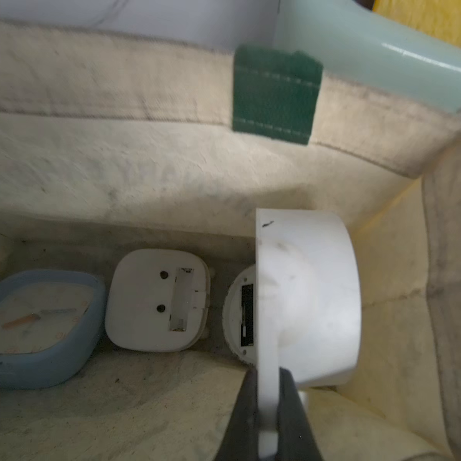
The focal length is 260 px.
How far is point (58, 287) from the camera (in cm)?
24.7
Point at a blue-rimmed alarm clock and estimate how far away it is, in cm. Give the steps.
Pixel: (22, 341)
Edges: (19, 388), (27, 271)
Apparent span = √((27 - 19)² + (388 - 271)²) = 117 px
Actual span ≈ 9.9 cm
Depth = focal length × actual span / apparent span = 260 × 9.9 / 117 = 22.0 cm
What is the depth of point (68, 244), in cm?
27.5
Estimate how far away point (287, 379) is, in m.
0.085
